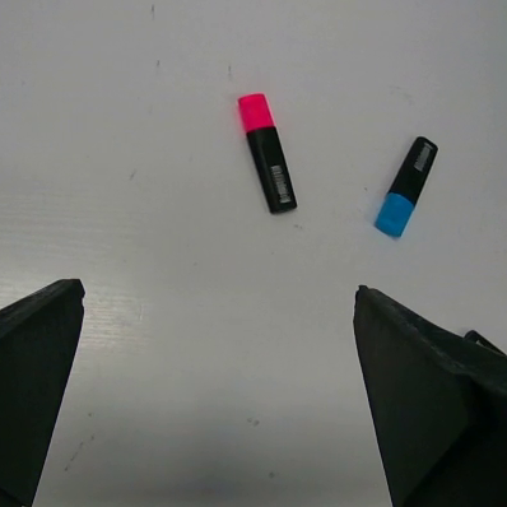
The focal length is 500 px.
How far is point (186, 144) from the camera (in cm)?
41.8
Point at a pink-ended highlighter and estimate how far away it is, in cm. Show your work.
Location: (259, 126)
Edges: (250, 94), (284, 212)
Apparent size = √((284 − 250)² + (212 − 94)²) = 123 px
True size ≈ 10.6 cm
Distance from the camera = focal length × true size / apparent size = 500 × 10.6 / 123 = 43.1 cm
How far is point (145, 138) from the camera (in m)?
0.41
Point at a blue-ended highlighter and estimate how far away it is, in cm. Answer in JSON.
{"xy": [404, 192], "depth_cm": 44.1}
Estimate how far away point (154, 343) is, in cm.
37.0
